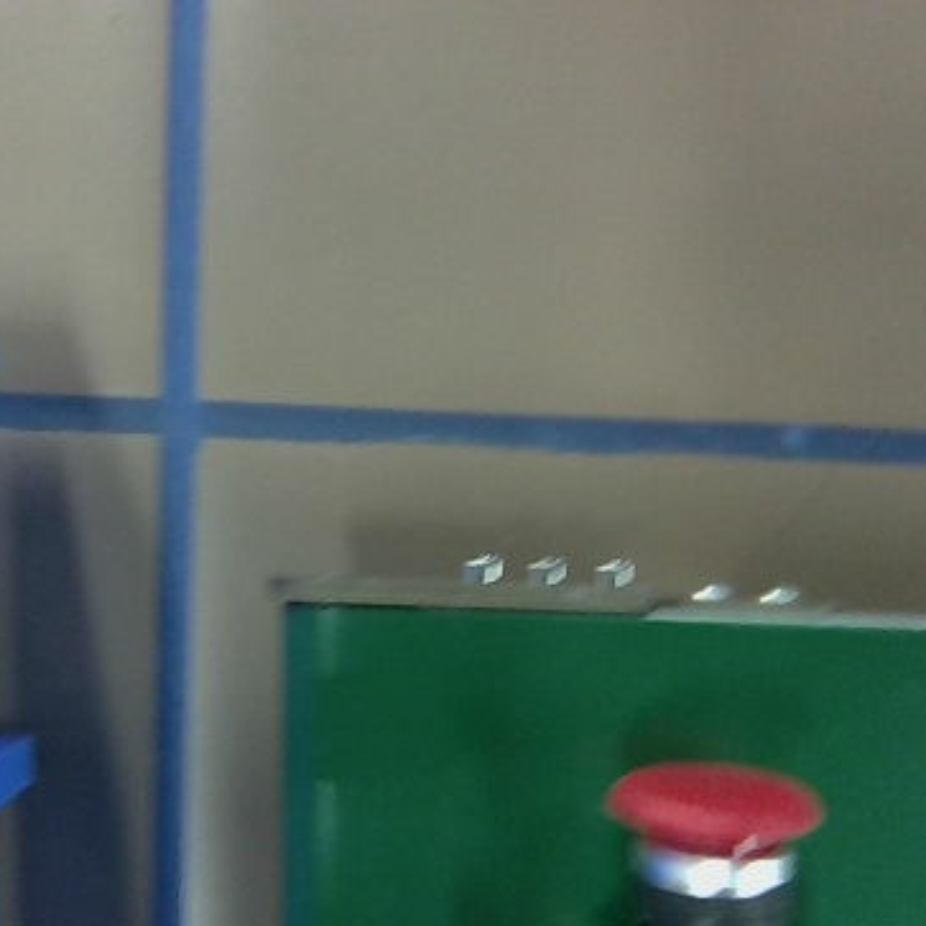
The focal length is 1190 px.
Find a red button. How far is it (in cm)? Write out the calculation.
Pixel: (715, 809)
Edges: (610, 809), (822, 809)
Apparent span = 822 - 610 = 212 px
Actual span: about 4.6 cm
Depth = focal length * actual span / apparent span = 1190 * 4.6 / 212 = 25.8 cm
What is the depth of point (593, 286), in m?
0.32
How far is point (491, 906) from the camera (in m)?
0.28
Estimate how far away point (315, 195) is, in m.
0.32
